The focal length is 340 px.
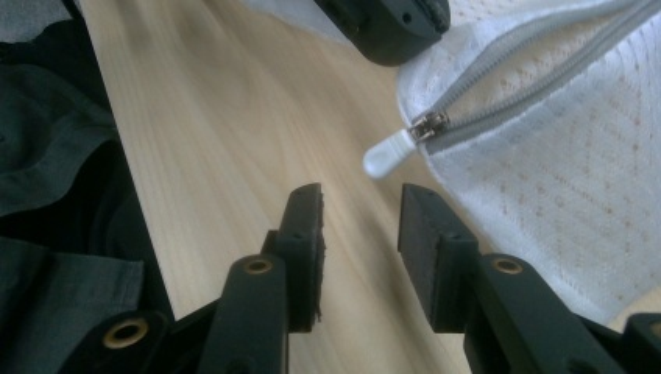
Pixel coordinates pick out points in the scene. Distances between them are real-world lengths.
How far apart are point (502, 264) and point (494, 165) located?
0.08 m

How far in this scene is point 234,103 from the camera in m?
0.17

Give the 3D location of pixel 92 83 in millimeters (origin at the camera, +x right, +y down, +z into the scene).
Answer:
(-179, -78, 254)

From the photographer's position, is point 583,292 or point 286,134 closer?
point 583,292

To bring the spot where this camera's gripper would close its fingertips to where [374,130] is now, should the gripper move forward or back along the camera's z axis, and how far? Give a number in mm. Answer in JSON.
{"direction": "forward", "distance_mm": 38}

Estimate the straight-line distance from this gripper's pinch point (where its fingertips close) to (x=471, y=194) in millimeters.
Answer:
43

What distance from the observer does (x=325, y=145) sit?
151mm

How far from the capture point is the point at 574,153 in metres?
0.13

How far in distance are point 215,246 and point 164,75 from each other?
10.1cm

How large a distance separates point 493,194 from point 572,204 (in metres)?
0.03

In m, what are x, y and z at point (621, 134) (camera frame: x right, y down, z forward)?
(0.110, -0.020, 0.127)

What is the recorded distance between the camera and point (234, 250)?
14.0 cm

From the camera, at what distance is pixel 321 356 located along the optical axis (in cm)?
12.2

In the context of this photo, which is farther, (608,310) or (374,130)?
(374,130)

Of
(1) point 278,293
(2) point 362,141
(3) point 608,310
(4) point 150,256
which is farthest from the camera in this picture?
(4) point 150,256

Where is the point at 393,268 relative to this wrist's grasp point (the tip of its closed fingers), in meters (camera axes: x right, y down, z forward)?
(0.014, 0.023, 0.010)

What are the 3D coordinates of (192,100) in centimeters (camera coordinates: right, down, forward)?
(-6.9, -4.4, 17.1)

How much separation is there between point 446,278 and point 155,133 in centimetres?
15.5

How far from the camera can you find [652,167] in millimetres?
125

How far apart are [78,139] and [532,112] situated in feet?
0.83

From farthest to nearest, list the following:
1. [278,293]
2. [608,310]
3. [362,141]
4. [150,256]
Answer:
[150,256] → [362,141] → [608,310] → [278,293]

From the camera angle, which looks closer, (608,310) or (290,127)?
(608,310)

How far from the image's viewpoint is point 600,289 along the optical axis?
11.8cm

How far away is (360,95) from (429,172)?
5.2 cm

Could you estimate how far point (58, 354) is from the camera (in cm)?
16.9

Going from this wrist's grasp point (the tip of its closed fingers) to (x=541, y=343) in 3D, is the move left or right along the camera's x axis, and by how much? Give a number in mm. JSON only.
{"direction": "right", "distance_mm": 20}

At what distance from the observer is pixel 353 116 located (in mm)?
154
